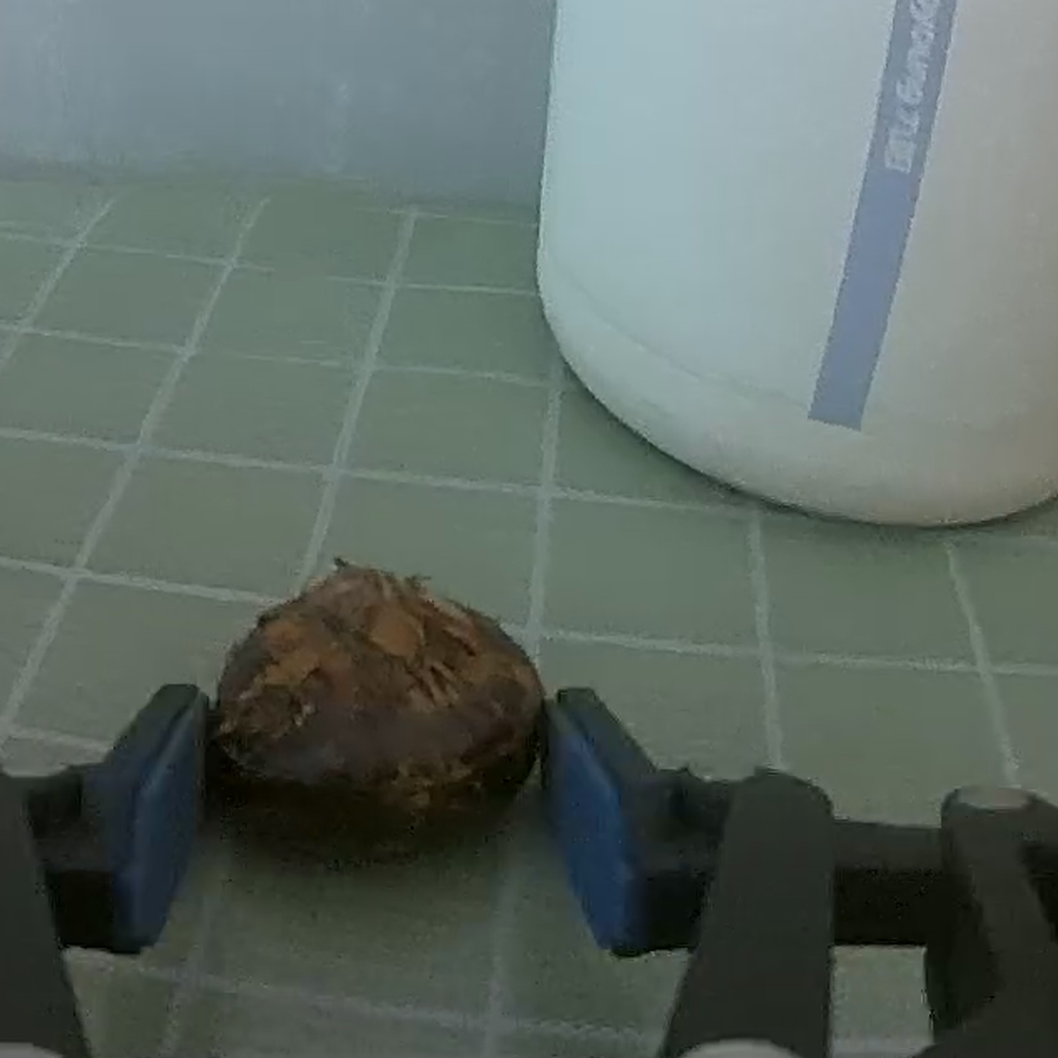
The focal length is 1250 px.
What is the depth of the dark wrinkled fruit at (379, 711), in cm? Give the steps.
Actual size ~ 3.6 cm
Edge pixels: (348, 849), (411, 577)
Size in the image = sqrt((411 - 348)**2 + (849 - 577)**2) = 279 px
Depth = focal length * actual size / size in the image = 1250 * 3.6 / 279 = 16.1 cm
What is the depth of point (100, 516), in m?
0.21
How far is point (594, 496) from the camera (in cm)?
21.8
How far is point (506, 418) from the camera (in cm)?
23.7
